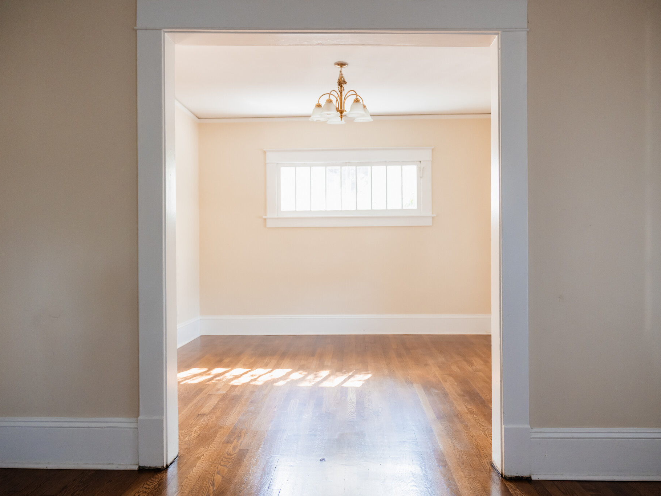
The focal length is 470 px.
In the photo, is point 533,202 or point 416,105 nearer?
point 533,202

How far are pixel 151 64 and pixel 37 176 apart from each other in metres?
0.75

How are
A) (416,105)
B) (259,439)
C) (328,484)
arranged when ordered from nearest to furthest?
1. (328,484)
2. (259,439)
3. (416,105)

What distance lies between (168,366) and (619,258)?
2109mm

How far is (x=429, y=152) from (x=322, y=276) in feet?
6.24

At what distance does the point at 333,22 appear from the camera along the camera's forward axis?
2.12 meters

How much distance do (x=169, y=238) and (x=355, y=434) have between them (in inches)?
55.2

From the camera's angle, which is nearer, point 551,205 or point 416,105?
point 551,205

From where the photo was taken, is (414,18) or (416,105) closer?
(414,18)

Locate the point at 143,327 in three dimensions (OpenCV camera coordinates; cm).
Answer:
(-85, 36, 216)

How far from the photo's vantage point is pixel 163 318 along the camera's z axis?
216 cm

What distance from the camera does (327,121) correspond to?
3.81 m

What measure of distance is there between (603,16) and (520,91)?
0.50 m

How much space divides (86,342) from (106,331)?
103 mm

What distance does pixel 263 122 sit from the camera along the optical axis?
5.48 metres

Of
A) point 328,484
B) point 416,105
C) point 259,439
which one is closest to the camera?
point 328,484

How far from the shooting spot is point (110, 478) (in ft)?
6.79

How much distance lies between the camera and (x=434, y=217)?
5.45 metres

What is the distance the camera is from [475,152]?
5.45 meters

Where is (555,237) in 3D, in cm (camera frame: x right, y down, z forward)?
(101, -5, 211)

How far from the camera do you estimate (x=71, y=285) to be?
2.21m

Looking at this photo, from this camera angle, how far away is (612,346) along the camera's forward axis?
2.11 metres

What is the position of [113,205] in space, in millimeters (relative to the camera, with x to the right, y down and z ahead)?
(-992, -193, 2180)
